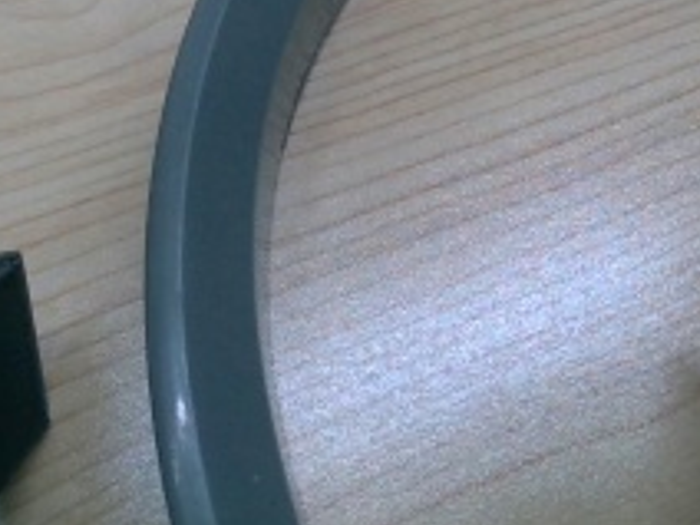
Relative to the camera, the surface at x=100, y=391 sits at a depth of 10 centimetres.
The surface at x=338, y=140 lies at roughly 11 centimetres from the camera.
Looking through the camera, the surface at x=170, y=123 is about 9 centimetres away.
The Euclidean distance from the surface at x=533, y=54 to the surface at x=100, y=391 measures 9 centimetres.
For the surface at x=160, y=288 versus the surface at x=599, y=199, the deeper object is the surface at x=599, y=199.
